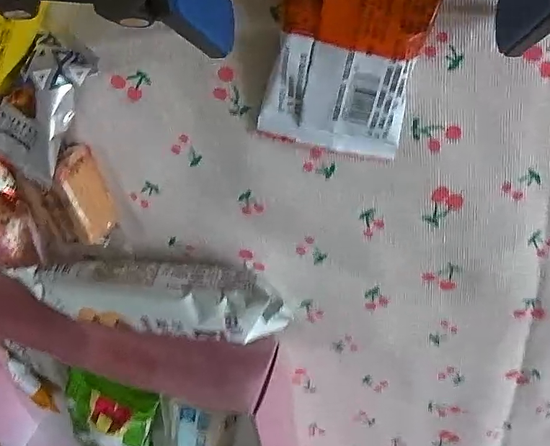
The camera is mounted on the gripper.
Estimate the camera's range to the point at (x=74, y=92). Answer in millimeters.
I'd say 206 mm.
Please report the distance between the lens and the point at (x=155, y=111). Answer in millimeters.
Somewhere near 200 mm.
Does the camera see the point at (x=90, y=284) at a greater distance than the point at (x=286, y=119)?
Yes
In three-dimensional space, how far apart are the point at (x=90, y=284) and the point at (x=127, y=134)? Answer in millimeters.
Around 70 mm, point to point.
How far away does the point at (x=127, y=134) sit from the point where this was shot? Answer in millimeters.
I'd estimate 210 mm.
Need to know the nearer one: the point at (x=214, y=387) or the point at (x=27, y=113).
That's the point at (x=27, y=113).
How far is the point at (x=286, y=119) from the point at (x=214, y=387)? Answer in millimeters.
122 mm or so.
